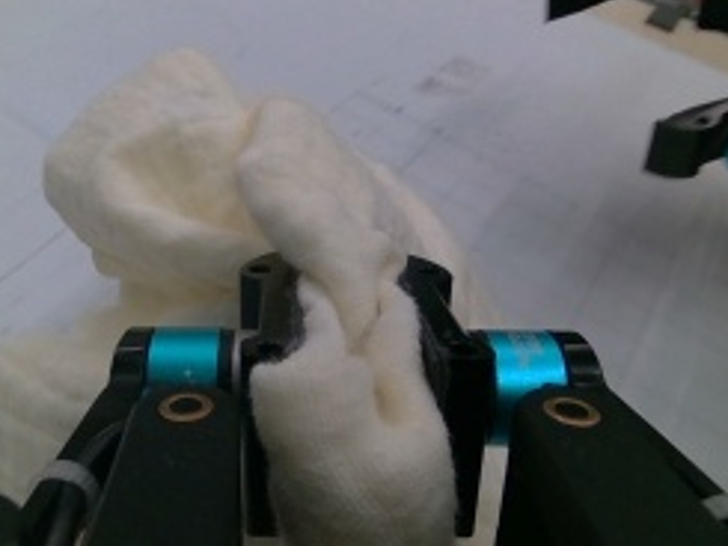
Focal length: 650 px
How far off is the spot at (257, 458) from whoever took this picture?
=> I'd say 8.2 cm.
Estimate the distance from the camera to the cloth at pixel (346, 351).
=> Around 8.5 cm.
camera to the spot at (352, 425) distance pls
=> It's about 7.7 cm away.
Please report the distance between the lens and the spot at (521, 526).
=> I'd estimate 7.4 cm.
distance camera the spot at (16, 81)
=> The camera is 28.6 cm from the spot at (16, 81).
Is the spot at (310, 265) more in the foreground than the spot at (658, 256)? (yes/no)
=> Yes
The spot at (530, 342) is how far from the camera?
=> Roughly 8.9 cm from the viewpoint.
